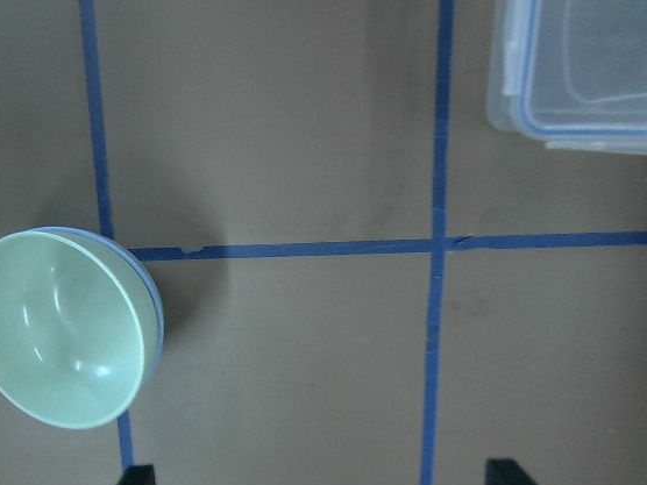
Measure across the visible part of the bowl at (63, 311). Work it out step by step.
True size ~ 13.6 cm
Edge pixels: (7, 398), (116, 243)
Size in the image = sqrt((116 - 7)**2 + (398 - 243)**2) = 189 px
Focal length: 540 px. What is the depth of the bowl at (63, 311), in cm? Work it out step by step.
Depth = focal length * true size / size in the image = 540 * 13.6 / 189 = 38.9 cm
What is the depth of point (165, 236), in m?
0.402
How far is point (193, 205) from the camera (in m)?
0.395
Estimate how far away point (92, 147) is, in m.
0.387
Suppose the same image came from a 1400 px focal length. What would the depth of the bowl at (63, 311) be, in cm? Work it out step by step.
Depth = focal length * true size / size in the image = 1400 * 13.6 / 189 = 100.7 cm
